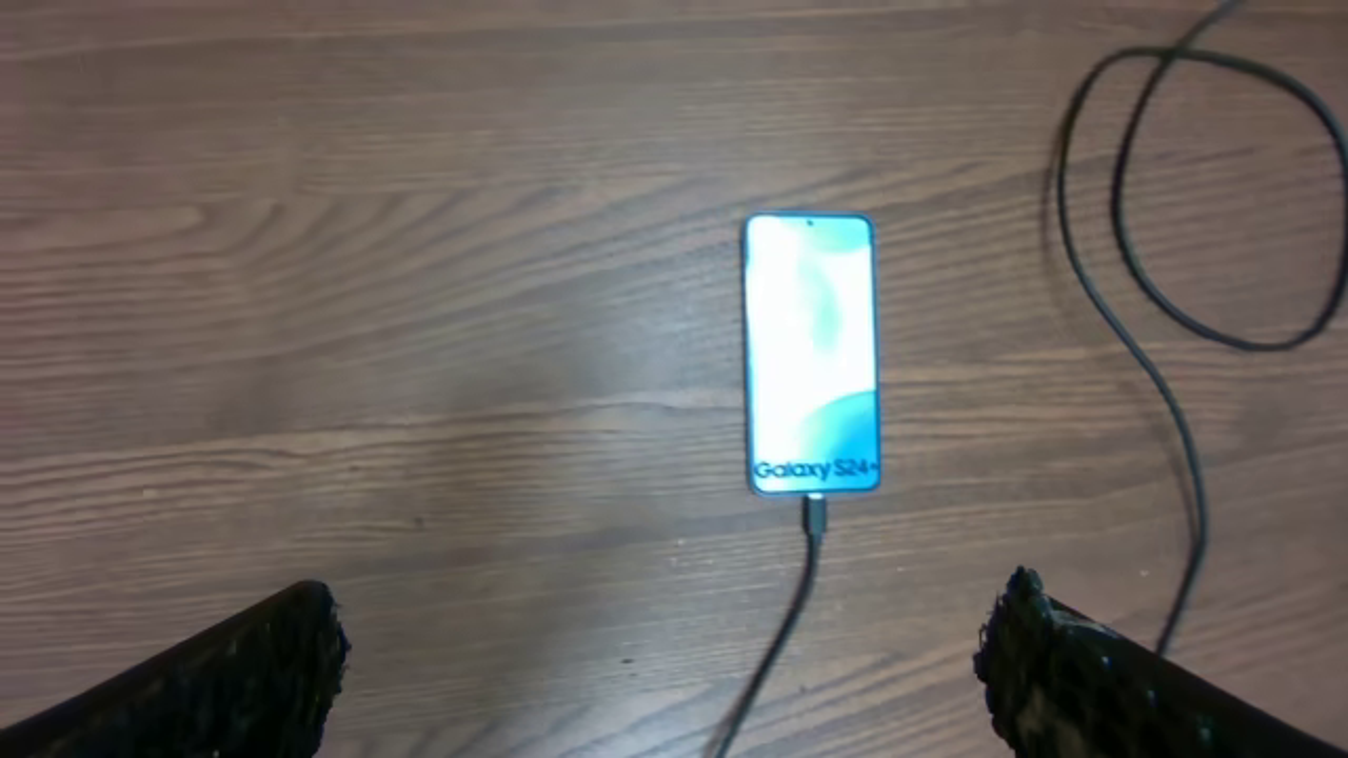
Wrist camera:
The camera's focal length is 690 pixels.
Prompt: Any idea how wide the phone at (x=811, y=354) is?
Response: 77 mm

